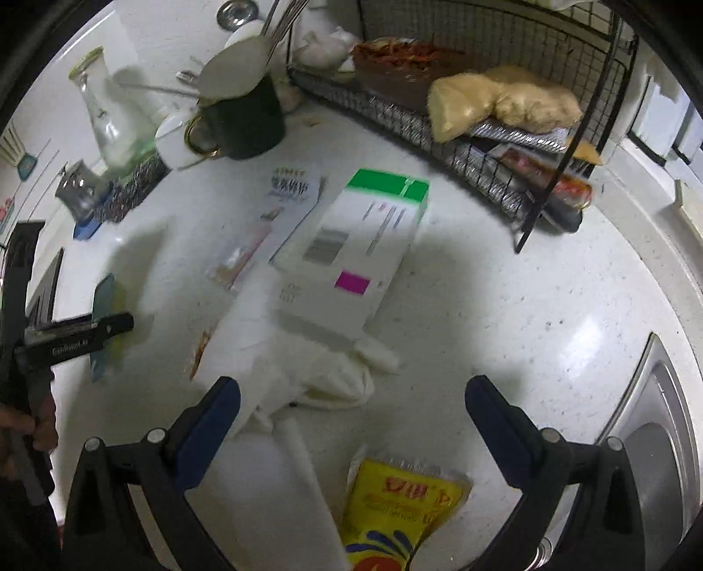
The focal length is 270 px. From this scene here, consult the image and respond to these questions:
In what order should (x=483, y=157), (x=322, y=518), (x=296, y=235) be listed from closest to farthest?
(x=322, y=518) → (x=483, y=157) → (x=296, y=235)

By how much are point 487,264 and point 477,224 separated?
3.4 cm

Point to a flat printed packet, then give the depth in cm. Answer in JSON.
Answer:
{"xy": [268, 224], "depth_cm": 19.9}

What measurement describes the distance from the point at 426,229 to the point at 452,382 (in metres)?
0.105

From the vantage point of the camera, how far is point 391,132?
23.0 centimetres

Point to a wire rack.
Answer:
[462, 110]

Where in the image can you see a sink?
[659,439]

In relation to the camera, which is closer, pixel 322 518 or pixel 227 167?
pixel 322 518

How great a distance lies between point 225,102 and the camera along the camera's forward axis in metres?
0.186

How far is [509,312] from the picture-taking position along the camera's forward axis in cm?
14.6

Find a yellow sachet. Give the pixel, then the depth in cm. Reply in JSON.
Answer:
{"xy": [391, 514], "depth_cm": 10.5}

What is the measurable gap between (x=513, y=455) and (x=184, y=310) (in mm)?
223

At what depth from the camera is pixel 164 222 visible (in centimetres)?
23.4

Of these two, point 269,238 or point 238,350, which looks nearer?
point 238,350

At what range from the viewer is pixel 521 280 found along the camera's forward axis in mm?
153

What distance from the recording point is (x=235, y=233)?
0.663 ft

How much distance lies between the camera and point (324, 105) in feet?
0.918

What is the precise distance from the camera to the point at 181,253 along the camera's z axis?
0.207 meters

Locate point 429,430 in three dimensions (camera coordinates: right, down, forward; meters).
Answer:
(0.041, 0.070, 0.127)

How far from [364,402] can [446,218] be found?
13.8 centimetres

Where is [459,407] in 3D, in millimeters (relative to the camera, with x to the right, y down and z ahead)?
(58, 59, 129)
